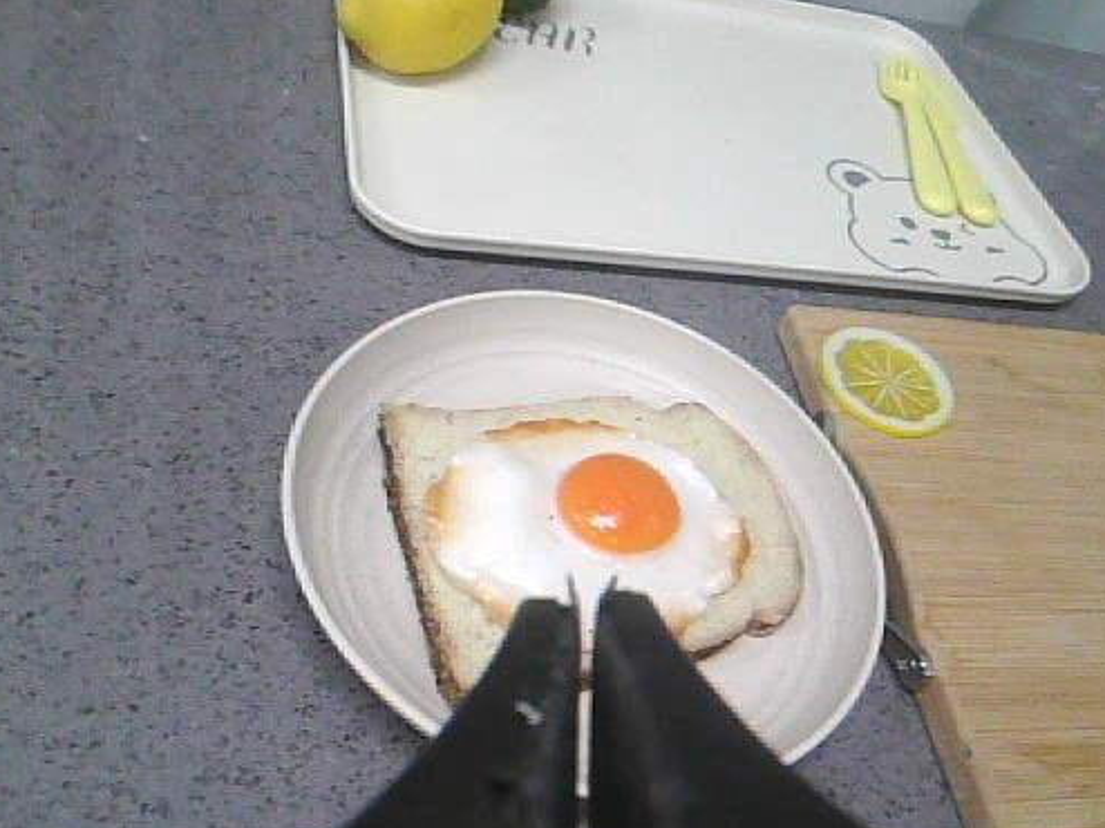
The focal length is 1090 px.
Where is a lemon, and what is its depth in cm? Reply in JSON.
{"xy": [877, 372], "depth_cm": 45.2}
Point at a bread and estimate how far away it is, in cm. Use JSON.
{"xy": [426, 437], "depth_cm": 35.9}
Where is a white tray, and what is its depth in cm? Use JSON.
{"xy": [674, 124], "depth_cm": 57.1}
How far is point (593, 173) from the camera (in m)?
0.521
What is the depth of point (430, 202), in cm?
47.1
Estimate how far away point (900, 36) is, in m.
0.697
